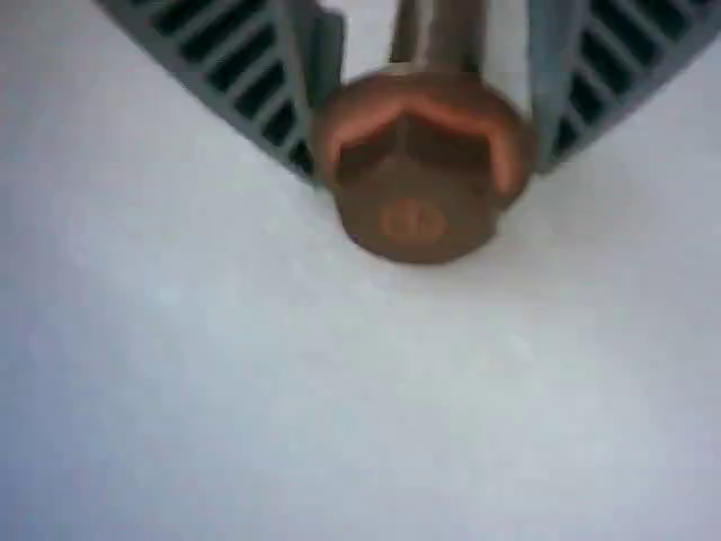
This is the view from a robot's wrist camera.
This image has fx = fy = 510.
<question>Seen from the camera, which is farther off, pixel (669, 159) or pixel (590, 313)?</question>
<answer>Pixel (590, 313)</answer>
<question>Are the camera and pixel (554, 201) separated by more than 2.1 in? Return a boolean.</question>
<answer>True</answer>
<question>Is pixel (687, 253) out past 10 in from the camera? Return a boolean.</question>
<answer>False</answer>
<question>Estimate how far from the lens pixel (669, 177) is.</question>
<answer>4.2 in</answer>
<question>Camera distance of pixel (656, 277)?</question>
<answer>4.8 in</answer>
<question>Tell me how far it is between pixel (687, 253) and pixel (590, 313).</question>
<answer>1.0 in</answer>
